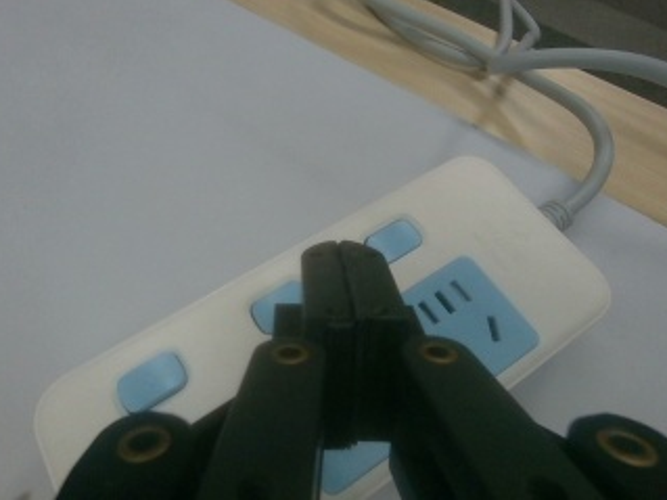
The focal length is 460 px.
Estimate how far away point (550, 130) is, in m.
0.24
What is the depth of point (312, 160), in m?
0.20
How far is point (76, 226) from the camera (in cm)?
18.3
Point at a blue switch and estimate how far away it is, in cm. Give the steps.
Pixel: (155, 379)
Edges: (120, 401), (183, 364)
Size in the image = √((183 - 120)² + (401 - 364)²) = 73 px
Actual size ≈ 1.9 cm
Depth = focal length × actual size / size in the image = 460 × 1.9 / 73 = 12.0 cm
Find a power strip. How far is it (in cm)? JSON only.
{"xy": [507, 291], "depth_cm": 14.0}
